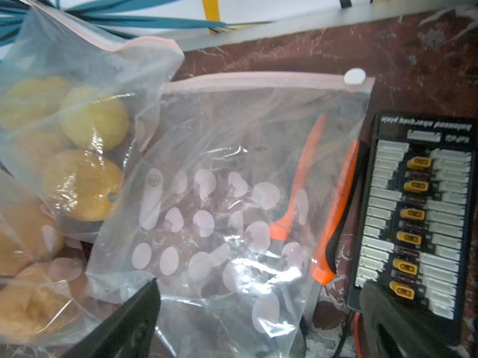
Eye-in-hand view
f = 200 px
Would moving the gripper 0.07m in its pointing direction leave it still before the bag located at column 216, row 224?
yep
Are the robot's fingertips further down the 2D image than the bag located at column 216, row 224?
yep
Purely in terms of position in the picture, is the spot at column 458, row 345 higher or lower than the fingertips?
lower
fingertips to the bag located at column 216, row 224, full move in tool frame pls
0.044m left, then 0.043m down, then 0.099m forward
